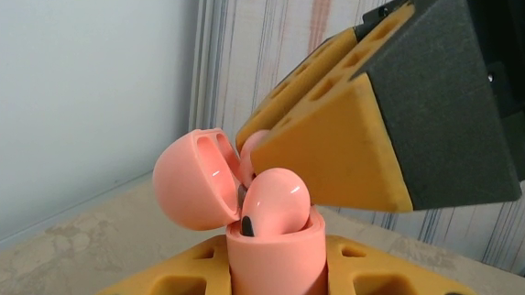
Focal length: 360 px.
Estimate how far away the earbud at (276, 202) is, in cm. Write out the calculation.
True size ≈ 1.4 cm
Opposite edges: (244, 202), (310, 202)
Size in the image = 310 - 244 = 66 px
Distance = focal length * true size / size in the image = 360 * 1.4 / 66 = 7.6 cm
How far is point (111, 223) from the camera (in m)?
0.564
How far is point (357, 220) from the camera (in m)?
0.680
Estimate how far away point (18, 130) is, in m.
0.551
